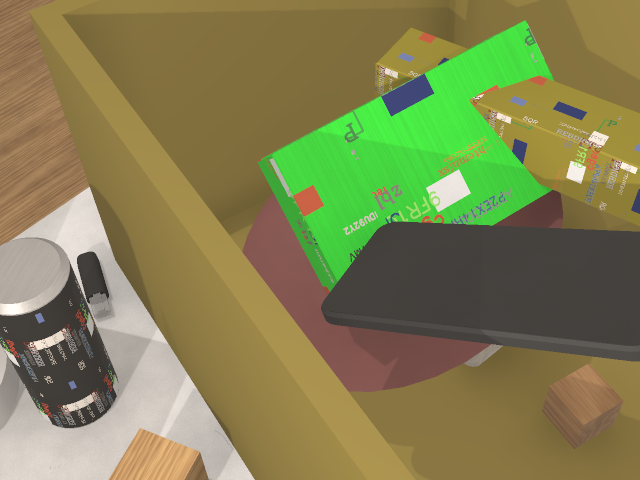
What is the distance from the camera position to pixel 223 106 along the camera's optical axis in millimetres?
604

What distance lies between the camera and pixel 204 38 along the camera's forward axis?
55.7 centimetres

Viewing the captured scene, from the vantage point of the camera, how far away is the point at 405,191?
0.488 m

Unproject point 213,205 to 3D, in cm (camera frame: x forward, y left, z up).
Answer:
(66.4, 7.8, 2.5)

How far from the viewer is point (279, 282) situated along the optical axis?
59.6 centimetres

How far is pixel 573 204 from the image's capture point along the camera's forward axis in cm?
63.9

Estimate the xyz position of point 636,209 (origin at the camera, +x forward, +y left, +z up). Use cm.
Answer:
(48.2, -16.8, 1.6)

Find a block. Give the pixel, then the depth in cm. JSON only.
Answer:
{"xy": [581, 405], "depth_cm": 53.6}

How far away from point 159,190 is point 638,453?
33.6 centimetres

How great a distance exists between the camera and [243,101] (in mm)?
611

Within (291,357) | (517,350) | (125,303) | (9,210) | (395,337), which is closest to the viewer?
(291,357)

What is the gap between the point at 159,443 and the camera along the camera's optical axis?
0.525 metres

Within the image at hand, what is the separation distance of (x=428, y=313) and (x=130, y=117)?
17.0 cm

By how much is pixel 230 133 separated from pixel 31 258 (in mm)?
181

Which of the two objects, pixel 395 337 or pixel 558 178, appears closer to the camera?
pixel 558 178

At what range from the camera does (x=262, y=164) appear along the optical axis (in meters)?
0.496

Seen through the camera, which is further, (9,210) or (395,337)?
(9,210)

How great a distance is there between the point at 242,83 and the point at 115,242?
138mm

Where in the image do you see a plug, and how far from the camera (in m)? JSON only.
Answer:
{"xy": [94, 284], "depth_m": 0.635}
